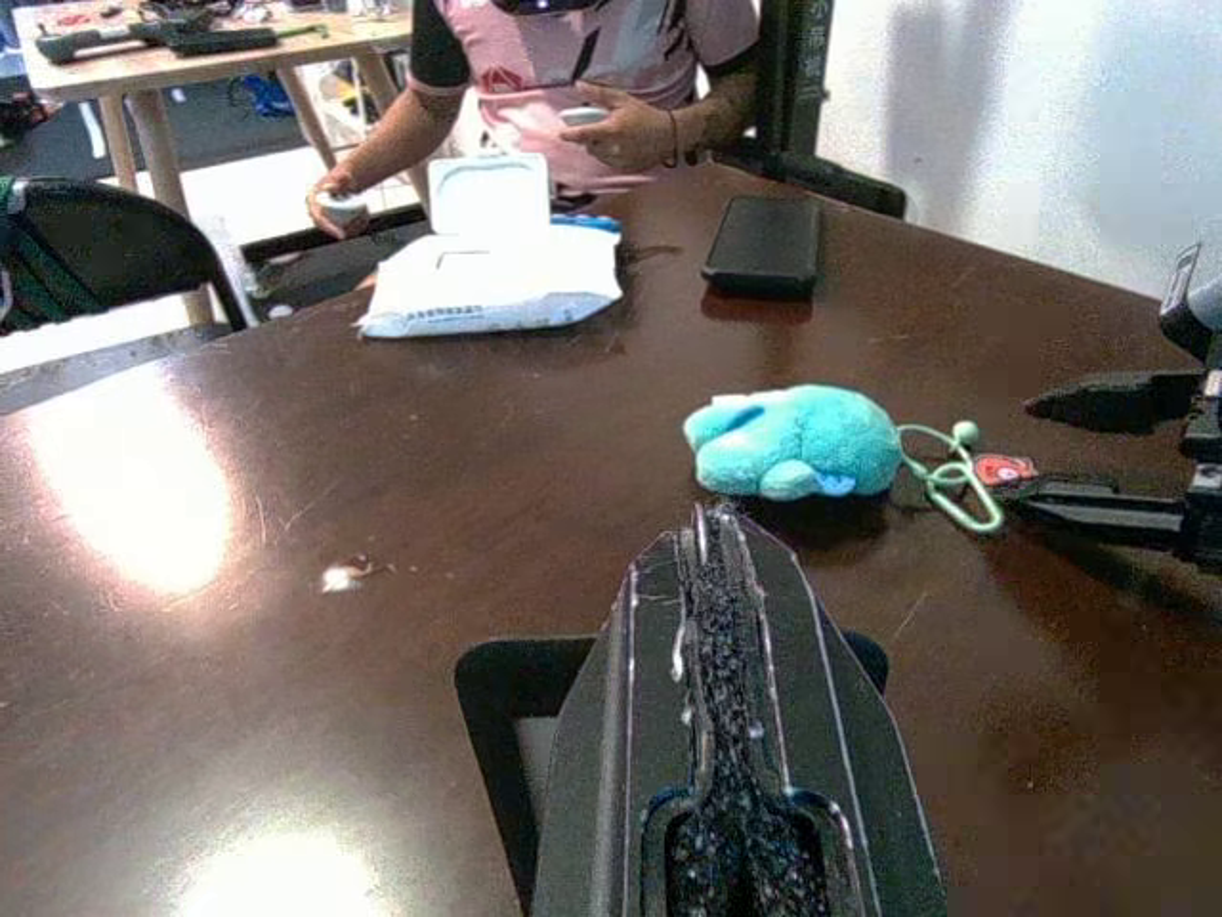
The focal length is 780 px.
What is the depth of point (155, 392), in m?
0.46
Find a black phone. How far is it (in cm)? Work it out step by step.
Pixel: (766, 247)
Opposite edges: (713, 247), (816, 247)
Apparent size = 816 − 713 = 103 px
Real size ≈ 7.1 cm
Distance from the camera = focal length × real size ÷ apparent size = 780 × 7.1 ÷ 103 = 53.8 cm
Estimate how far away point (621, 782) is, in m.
0.06
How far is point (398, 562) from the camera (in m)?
0.34
